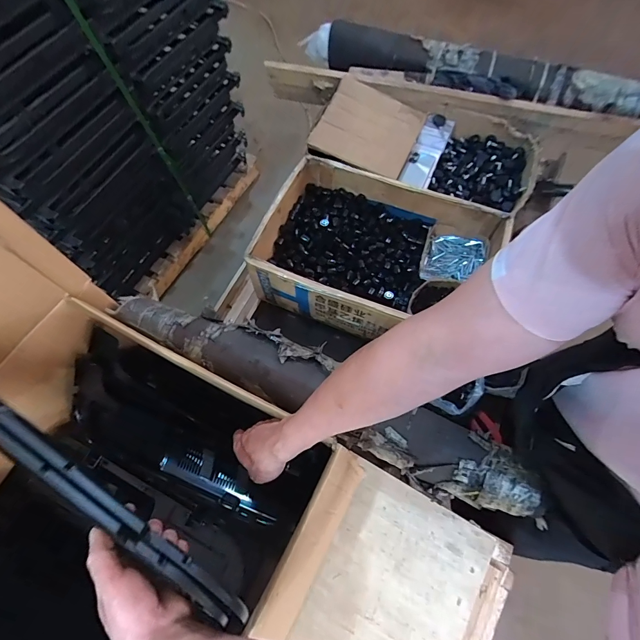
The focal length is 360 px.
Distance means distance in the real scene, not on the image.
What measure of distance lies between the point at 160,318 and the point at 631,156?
710mm

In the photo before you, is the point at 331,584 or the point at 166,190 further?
the point at 166,190

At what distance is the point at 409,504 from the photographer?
73.9cm

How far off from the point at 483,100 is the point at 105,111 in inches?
44.95

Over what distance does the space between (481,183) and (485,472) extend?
2.424 feet

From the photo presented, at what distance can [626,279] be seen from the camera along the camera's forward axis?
0.250 meters

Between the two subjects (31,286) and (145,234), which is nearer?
(31,286)

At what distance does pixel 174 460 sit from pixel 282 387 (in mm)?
235

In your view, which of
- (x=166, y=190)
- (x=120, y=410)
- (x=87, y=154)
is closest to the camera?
(x=120, y=410)

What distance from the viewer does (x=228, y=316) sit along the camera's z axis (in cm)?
99.7

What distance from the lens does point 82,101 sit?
1084mm

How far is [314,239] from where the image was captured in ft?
3.040

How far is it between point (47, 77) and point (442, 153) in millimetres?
1103

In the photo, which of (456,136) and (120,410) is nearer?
(120,410)

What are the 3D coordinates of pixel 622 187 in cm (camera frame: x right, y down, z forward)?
(19.4, -8.5, 23.2)

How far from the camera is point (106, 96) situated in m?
1.126

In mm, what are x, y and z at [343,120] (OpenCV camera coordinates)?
(67, -564, 1025)

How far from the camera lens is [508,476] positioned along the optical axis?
58.0 cm

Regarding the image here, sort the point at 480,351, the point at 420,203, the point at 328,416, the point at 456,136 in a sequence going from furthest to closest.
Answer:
the point at 456,136, the point at 420,203, the point at 328,416, the point at 480,351

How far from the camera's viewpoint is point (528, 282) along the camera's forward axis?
0.283 meters

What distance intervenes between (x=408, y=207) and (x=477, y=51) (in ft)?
1.581

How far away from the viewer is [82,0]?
946 mm

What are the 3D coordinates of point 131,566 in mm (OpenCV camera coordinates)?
(-202, 264, 387)
